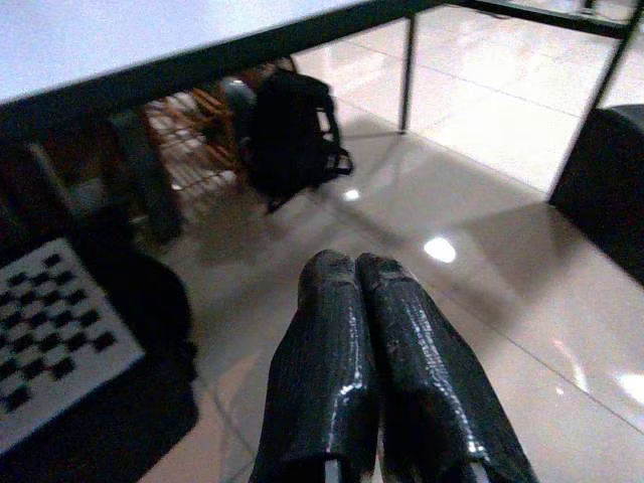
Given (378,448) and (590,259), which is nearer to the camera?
(378,448)

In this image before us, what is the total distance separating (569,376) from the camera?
79.5 centimetres

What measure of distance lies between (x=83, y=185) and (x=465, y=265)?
989 millimetres

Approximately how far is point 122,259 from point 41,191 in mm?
340

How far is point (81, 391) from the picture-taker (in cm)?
56.8

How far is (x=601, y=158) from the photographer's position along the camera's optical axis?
94.0cm

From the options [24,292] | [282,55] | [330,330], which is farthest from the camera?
[24,292]

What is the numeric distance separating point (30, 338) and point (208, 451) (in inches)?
14.31

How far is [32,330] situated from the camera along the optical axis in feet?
2.125

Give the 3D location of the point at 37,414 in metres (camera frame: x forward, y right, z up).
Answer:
(0.547, -0.381, -0.237)

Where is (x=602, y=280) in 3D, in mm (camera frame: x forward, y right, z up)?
(930, 645, -98)

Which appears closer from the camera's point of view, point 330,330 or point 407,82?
point 330,330

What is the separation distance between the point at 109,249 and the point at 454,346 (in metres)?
0.899

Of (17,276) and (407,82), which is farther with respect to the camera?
(407,82)

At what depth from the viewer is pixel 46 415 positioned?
1.802 ft

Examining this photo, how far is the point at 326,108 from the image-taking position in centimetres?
105.7

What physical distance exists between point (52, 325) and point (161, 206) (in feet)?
1.552

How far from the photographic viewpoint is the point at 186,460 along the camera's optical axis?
0.747m

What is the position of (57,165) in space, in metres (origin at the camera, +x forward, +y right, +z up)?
(0.988, -0.641, 0.175)

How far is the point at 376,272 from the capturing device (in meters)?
0.082

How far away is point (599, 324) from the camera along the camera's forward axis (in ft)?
2.823

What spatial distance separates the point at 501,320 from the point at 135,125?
0.923m

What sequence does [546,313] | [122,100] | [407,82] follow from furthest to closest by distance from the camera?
[407,82] → [546,313] → [122,100]
